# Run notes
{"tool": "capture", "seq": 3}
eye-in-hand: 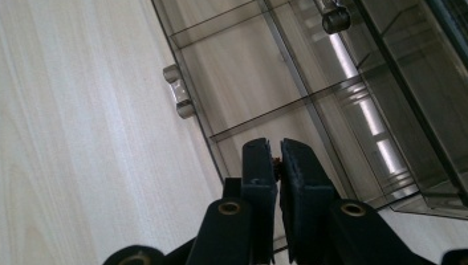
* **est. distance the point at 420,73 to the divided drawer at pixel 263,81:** 4.0 inches.
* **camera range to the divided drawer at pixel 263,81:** 7.7 inches.
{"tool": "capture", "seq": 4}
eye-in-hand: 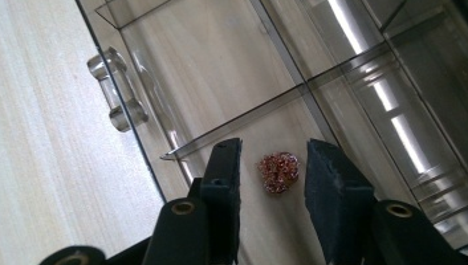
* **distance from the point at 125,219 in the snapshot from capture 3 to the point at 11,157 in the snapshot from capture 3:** 3.6 inches.
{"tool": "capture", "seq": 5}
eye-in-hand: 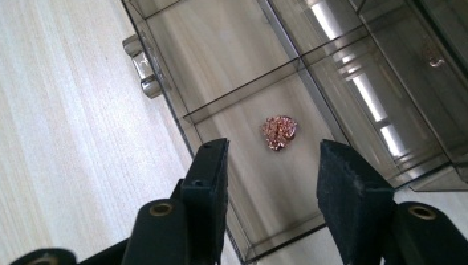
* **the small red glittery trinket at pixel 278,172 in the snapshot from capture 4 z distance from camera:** 4.8 inches.
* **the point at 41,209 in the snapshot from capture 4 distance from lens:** 5.5 inches.
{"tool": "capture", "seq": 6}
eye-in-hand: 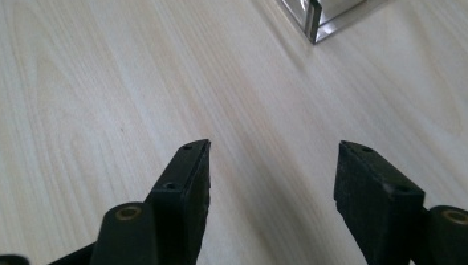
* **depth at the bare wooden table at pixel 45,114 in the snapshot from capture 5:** 6.7 inches.
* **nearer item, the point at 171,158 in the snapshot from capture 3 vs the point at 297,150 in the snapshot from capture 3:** The point at 297,150 in the snapshot from capture 3.
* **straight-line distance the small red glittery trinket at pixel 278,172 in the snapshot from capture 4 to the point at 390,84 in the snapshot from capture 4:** 2.5 inches.
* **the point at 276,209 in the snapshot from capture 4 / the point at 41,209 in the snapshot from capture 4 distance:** 4.4 inches.
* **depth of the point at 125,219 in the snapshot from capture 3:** 7.3 inches.
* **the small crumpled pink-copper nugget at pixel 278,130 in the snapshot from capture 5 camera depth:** 5.9 inches.
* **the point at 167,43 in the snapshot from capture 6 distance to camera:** 6.3 inches.
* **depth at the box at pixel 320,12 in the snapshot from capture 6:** 5.0 inches.
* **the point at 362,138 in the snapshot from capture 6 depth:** 5.4 inches.
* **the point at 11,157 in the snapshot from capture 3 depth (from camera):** 7.9 inches.
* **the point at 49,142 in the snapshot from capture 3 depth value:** 7.9 inches.
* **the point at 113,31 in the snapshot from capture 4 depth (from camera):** 5.8 inches.
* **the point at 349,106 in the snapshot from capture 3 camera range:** 7.3 inches.
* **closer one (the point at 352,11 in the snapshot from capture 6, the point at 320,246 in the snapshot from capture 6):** The point at 320,246 in the snapshot from capture 6.
